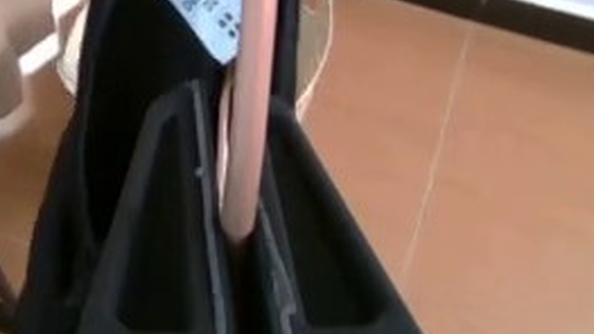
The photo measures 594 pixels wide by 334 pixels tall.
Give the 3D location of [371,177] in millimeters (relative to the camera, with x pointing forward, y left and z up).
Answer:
(1389, -130, -17)

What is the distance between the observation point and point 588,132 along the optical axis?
147.9 cm

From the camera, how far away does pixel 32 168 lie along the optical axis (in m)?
1.30

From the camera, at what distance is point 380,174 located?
139.4cm

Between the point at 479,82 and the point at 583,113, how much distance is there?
7.64 inches

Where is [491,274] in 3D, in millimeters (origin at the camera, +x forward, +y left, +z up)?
(1307, -316, -177)

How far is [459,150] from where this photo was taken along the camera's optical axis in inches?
56.52

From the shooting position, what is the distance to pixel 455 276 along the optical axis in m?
1.30

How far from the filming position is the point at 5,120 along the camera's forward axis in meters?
1.33

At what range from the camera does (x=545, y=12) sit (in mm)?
1525

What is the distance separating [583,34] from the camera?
5.053 ft

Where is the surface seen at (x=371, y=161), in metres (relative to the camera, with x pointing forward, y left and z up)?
(1.407, -0.132, 0.012)

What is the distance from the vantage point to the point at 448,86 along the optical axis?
1.51m
